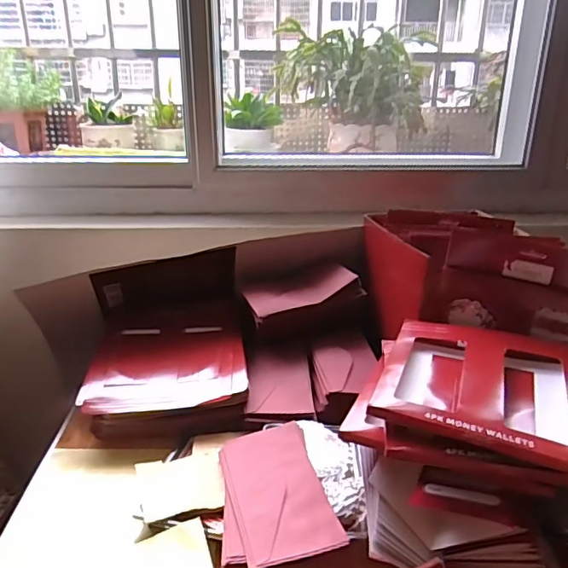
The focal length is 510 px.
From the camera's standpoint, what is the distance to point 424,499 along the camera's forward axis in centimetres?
46.6

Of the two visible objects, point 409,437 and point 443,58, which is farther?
point 443,58

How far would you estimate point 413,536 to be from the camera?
46.7cm

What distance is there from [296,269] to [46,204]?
47.3cm

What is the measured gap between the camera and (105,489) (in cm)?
59.2

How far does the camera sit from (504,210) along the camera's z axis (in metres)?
0.984

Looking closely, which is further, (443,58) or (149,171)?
(443,58)

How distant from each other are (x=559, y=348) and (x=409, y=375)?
7.61 inches

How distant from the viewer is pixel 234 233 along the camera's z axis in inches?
36.36

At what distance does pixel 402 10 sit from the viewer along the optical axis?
1380 mm

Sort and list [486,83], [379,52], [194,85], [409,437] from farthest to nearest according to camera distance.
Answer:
[486,83], [379,52], [194,85], [409,437]

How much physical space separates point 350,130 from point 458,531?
99.3cm

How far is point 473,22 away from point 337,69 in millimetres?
472

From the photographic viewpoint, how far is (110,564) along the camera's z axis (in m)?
0.507

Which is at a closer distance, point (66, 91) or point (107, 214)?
point (107, 214)

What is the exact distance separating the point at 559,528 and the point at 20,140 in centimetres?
130.9

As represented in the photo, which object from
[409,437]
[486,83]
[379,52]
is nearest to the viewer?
[409,437]

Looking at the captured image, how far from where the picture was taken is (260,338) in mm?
845

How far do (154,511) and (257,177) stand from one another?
614 millimetres

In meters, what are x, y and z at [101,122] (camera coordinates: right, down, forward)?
(-0.464, -0.410, 1.298)

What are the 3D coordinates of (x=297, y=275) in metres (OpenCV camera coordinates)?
(0.023, -0.016, 0.896)

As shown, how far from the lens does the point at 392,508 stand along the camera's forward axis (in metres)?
0.473

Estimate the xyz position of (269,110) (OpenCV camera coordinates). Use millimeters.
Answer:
(-38, -464, 1368)
